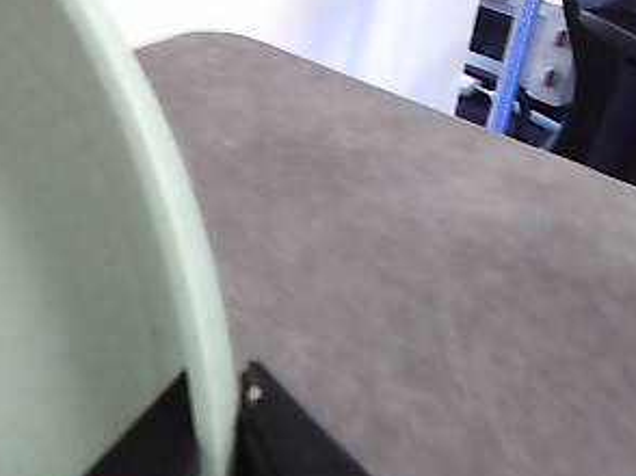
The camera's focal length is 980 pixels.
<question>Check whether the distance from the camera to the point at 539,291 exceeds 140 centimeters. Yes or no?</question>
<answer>no</answer>
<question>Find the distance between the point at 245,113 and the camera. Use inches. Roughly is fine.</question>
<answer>approx. 32 inches</answer>
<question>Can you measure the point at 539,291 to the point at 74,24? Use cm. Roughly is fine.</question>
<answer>approx. 57 centimeters</answer>
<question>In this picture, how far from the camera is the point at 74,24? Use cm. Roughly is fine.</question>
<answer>approx. 11 centimeters</answer>
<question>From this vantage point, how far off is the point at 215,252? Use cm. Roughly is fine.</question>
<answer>approx. 63 centimeters</answer>
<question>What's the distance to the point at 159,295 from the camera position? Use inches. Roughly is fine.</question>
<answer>approx. 5 inches</answer>
